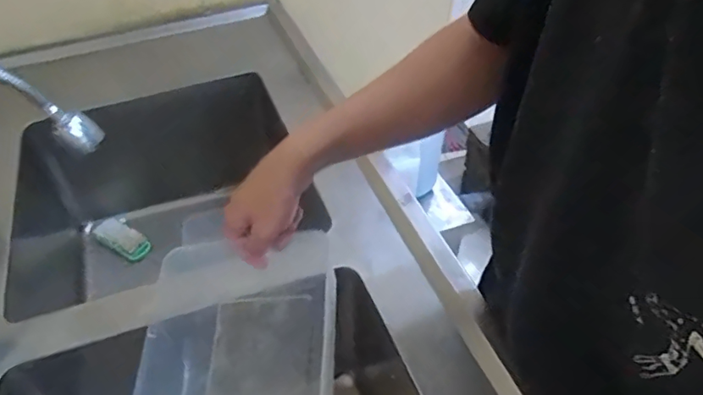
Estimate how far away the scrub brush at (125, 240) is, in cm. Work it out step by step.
Edges: (100, 222), (145, 257)
Physical size across the view ≈ 12.5 cm
Size in pixels = √((145 - 100)² + (257 - 222)²) = 57 px
Focal length ≈ 520 px
Distance = focal length · physical size / size in pixels = 520 · 12.5 / 57 = 114.0 cm
